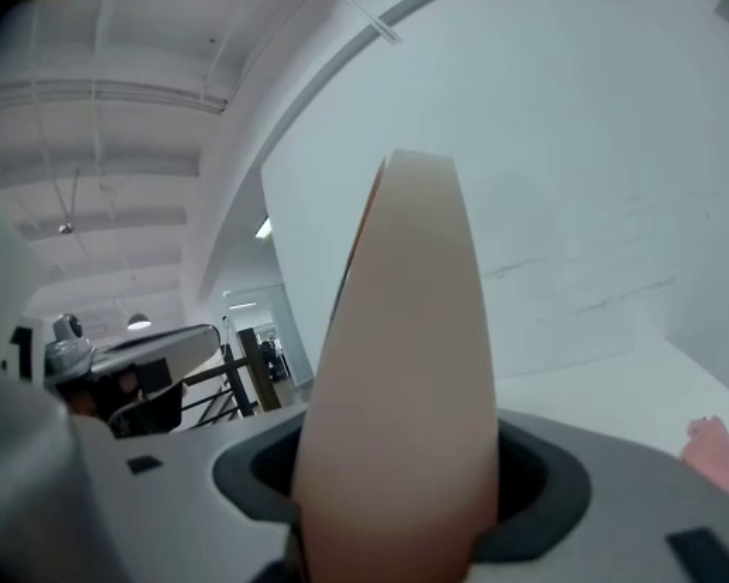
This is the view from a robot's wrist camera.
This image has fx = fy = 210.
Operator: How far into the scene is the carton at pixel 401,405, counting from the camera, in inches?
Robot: It's 2.8 inches away.
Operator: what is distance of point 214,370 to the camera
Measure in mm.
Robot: The depth is 1547 millimetres.
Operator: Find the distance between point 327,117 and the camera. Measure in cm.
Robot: 79.8 centimetres from the camera.
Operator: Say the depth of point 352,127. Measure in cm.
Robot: Depth: 71.6 centimetres.
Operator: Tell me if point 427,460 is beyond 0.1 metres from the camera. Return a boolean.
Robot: false
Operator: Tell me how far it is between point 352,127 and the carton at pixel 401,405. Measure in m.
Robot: Looks like 0.935 metres.
